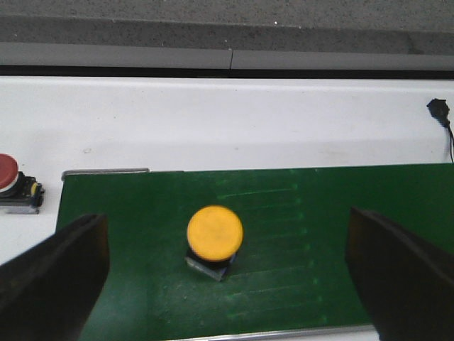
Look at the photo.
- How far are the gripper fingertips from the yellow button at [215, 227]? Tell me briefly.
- Approximately 14.5 cm.
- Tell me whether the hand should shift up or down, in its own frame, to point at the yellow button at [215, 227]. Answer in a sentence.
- It's down.
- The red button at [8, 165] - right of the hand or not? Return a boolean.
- false
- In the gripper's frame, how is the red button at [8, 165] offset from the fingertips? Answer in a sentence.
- The gripper should go 19.5 cm to the left, 4.8 cm down and 20.3 cm forward.
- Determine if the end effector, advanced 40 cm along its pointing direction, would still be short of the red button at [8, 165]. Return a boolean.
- false
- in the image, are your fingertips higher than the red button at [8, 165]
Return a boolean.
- False.
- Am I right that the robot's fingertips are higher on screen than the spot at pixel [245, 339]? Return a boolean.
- True.
